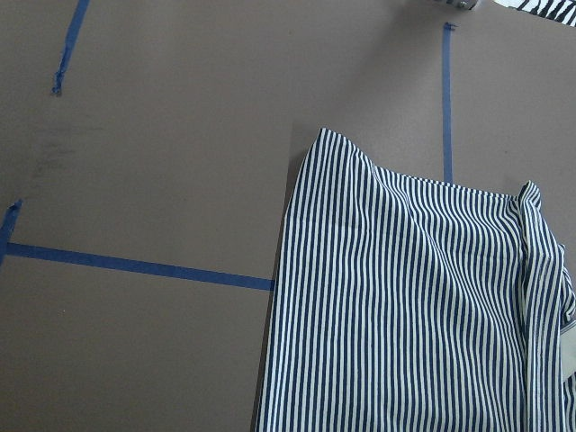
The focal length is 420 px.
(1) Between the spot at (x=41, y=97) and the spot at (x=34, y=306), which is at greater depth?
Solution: the spot at (x=41, y=97)
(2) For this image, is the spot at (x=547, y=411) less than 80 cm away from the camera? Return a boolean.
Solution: true
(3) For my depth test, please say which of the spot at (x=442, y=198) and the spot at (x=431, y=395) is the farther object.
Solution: the spot at (x=442, y=198)
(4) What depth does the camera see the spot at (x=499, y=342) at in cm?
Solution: 39.1 cm
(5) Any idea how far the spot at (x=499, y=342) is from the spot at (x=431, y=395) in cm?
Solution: 8.4 cm
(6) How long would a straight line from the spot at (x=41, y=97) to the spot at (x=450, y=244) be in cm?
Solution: 41.2 cm
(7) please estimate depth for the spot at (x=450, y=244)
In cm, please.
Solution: 41.9 cm
